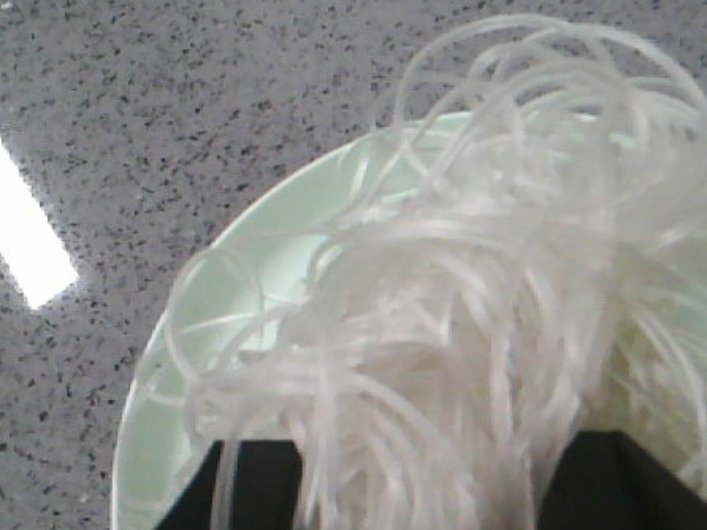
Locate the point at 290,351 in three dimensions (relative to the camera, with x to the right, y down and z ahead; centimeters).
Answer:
(-1.0, 1.3, 12.2)

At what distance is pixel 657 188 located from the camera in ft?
0.426

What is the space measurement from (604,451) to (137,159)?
0.197m

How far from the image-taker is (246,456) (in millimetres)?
103

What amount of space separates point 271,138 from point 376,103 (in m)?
0.035

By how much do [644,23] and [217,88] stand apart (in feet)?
0.462

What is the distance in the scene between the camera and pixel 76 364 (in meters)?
0.229

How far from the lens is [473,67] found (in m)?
0.242

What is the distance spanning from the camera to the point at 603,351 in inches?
4.61

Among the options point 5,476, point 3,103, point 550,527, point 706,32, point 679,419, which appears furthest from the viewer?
point 3,103

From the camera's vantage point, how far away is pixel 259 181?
0.811 feet

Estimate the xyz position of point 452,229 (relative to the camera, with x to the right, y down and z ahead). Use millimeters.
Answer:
(16, -6, 125)

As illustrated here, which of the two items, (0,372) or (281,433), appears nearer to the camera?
(281,433)

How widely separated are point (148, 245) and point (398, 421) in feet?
0.502

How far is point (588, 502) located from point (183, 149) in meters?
0.195

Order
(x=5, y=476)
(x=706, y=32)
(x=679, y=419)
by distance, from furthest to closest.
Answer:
(x=706, y=32), (x=5, y=476), (x=679, y=419)

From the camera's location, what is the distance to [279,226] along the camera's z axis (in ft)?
0.721

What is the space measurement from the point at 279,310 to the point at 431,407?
3.45 inches

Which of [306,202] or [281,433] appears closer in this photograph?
[281,433]

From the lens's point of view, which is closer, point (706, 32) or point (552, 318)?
point (552, 318)

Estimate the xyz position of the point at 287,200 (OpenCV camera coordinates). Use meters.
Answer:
(-0.018, -0.018, 0.220)

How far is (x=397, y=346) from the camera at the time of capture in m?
0.117

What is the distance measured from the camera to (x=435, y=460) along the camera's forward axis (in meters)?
0.107
